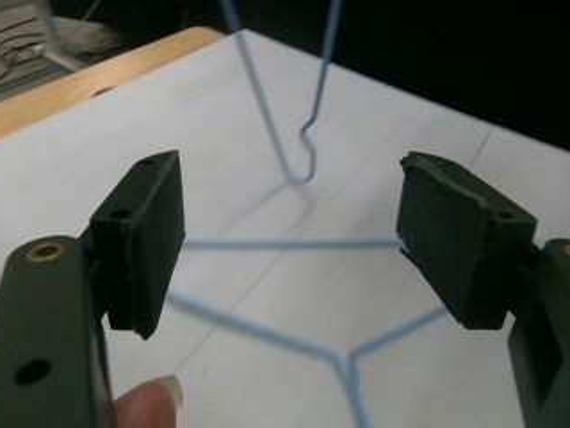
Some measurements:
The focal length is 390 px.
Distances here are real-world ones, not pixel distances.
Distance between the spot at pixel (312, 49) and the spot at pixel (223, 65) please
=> ~351 mm.
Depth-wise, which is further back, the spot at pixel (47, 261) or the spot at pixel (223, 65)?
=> The spot at pixel (223, 65).
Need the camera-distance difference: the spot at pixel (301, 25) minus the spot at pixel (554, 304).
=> ~758 mm.
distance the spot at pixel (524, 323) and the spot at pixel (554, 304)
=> ~11 mm.
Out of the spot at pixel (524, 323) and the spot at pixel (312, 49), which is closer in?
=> The spot at pixel (524, 323).
